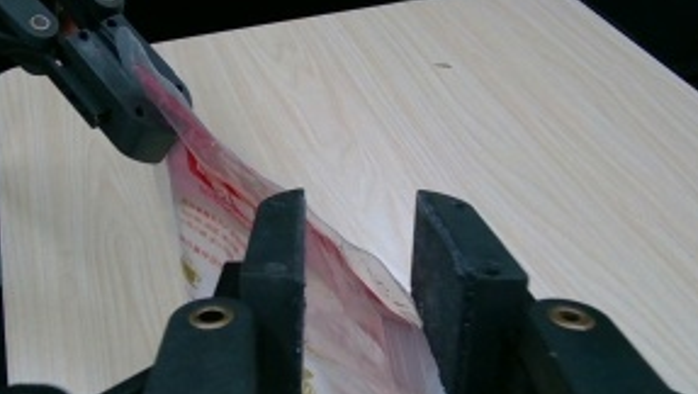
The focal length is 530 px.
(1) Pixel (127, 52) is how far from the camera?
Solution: ~16 cm
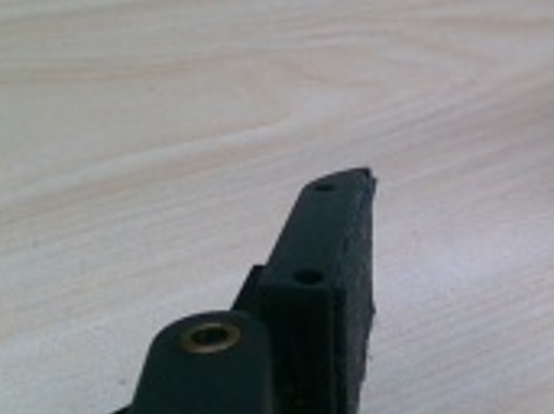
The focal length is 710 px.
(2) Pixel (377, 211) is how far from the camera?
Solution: ~18 cm
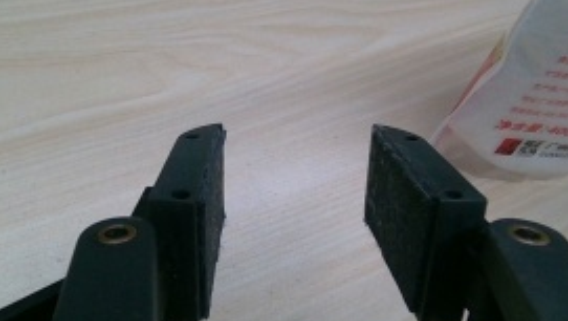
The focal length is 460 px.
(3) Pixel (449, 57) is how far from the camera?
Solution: ~25 cm
